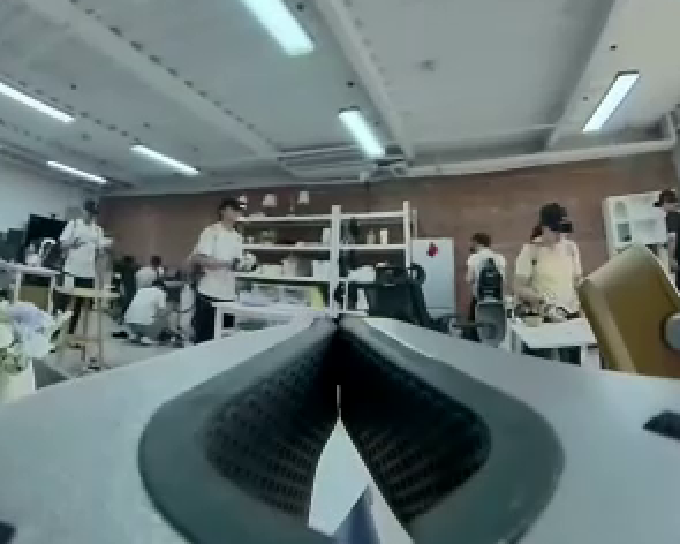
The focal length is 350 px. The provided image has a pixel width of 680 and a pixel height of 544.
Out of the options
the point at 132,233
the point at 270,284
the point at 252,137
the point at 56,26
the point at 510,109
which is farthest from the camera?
the point at 132,233

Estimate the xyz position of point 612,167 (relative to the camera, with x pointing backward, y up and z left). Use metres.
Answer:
(-4.014, 1.155, -3.764)

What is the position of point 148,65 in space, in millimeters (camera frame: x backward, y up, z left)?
(-2493, 1753, 1767)

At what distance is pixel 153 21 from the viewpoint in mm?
1999

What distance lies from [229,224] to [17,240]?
3.399 meters

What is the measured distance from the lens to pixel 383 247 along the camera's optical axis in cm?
445.4

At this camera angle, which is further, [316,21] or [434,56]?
[434,56]

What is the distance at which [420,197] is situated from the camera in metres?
4.733

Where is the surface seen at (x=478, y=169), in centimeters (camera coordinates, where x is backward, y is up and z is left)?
(-447.3, 130.9, -191.2)

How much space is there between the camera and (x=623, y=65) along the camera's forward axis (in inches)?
95.54

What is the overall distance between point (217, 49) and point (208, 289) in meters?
2.078

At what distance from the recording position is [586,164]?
412.4 cm

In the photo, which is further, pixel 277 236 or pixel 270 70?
pixel 277 236

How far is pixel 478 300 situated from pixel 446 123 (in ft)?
6.853

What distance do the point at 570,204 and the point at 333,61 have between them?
12.109 feet

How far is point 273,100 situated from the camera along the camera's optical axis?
3.344 metres

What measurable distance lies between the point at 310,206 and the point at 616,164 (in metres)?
4.450

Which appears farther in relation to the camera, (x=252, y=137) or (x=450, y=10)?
(x=252, y=137)

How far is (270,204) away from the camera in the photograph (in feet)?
16.492

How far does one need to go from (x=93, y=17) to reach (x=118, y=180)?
3.905 meters

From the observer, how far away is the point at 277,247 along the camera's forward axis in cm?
488.4

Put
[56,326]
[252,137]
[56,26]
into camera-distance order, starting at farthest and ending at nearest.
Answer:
[252,137] → [56,26] → [56,326]

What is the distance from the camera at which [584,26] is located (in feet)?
6.413
